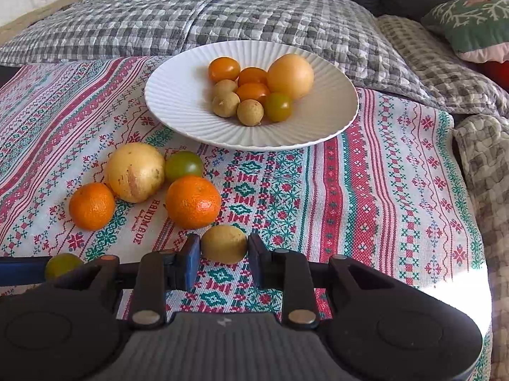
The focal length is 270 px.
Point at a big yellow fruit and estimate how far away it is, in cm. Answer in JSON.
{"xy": [135, 167], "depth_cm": 18.5}
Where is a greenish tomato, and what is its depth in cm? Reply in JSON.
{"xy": [181, 164], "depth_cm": 19.5}
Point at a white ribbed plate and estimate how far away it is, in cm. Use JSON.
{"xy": [179, 87], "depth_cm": 26.5}
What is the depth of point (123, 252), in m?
0.176
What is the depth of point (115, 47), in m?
0.372
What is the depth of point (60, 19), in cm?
48.3
